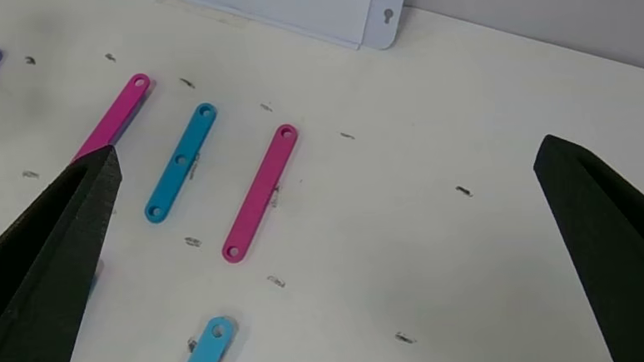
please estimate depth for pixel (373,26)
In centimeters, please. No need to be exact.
Close to 49 cm.

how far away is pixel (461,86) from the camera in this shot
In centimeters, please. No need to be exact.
About 48 cm.

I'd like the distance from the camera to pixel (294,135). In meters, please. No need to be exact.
Depth: 0.47 m.

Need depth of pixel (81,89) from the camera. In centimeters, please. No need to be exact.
It's 51 cm away.

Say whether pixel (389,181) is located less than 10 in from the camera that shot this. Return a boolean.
False

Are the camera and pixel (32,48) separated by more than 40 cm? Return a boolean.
True

